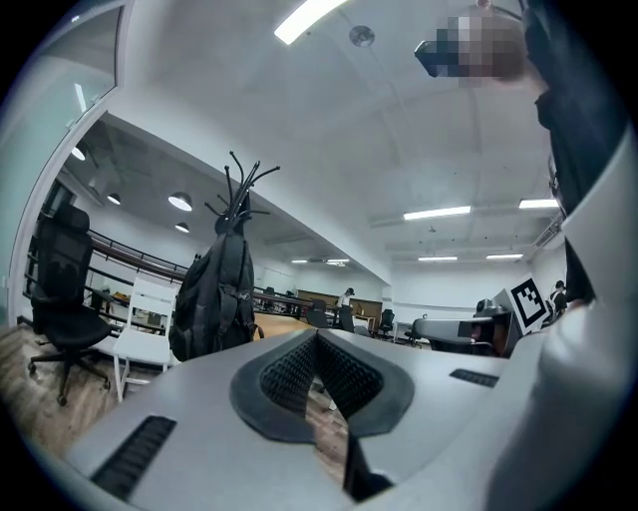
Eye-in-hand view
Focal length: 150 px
Operator: I want to know how far the backpack located at (214, 294) is from the camera. In m, please. Tell me briefly.
Robot: The camera is 0.42 meters from the backpack located at (214, 294).
Operator: Between the point at (405, 223) and the point at (286, 209), which is nearer the lens? Tell me briefly.
Robot: Going with the point at (286, 209).
Operator: Can you tell how far the point at (424, 177) is from the camera in m? Tell me briefly.
Robot: Somewhere near 2.44 meters.
Operator: From this vantage point, how far off is the point at (349, 126) in m? Tell me briefly.
Robot: Estimated at 1.98 meters.
Operator: Please compare the point at (372, 303) and the point at (362, 331) and say which is nearer to the camera. Tell me briefly.
Robot: The nearer one is the point at (362, 331).
Operator: What is the Euclidean distance between the point at (286, 209) and the backpack located at (214, 294) in m? Tell me briefly.
Robot: 1.79 meters or so.
Operator: Report the depth value at the point at (412, 281). In m, please. Tell me briefly.
Robot: Roughly 5.21 meters.
Operator: If you measured straight from the point at (424, 177) to the point at (349, 126) with a ruler, what would you get in m? Tell me briefly.
Robot: It comes to 1.77 meters.
